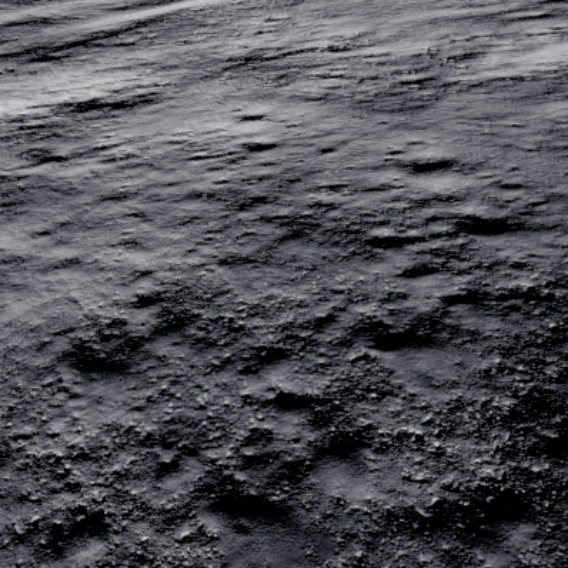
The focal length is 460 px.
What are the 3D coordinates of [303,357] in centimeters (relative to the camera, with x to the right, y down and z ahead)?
(30, 138, 857)

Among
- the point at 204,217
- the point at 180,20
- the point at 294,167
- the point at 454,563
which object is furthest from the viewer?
the point at 180,20

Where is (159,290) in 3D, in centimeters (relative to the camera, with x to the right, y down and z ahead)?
(-292, 16, 1023)

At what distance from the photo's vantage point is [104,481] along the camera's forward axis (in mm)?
6784

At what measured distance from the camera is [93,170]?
52.6ft

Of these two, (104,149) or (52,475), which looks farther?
(104,149)

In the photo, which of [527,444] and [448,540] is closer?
[448,540]

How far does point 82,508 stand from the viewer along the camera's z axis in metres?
6.45

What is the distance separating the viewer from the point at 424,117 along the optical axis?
16048 mm

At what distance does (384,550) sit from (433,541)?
2.11 feet

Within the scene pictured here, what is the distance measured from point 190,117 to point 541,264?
48.1ft

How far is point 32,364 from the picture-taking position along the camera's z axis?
8593 millimetres

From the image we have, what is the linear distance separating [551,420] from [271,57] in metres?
22.9

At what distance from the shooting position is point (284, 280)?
10.3m

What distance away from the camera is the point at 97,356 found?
872cm

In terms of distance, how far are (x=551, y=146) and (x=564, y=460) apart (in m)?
9.53

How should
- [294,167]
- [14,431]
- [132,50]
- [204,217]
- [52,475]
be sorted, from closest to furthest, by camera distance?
1. [52,475]
2. [14,431]
3. [204,217]
4. [294,167]
5. [132,50]

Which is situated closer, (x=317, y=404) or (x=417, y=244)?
(x=317, y=404)

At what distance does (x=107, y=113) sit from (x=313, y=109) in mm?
10431

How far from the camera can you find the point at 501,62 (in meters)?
19.2

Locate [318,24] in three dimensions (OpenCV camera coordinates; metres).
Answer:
(1.90, -15.90, 29.36)

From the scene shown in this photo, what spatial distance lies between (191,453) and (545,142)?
12631mm

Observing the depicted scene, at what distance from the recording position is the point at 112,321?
9458 mm
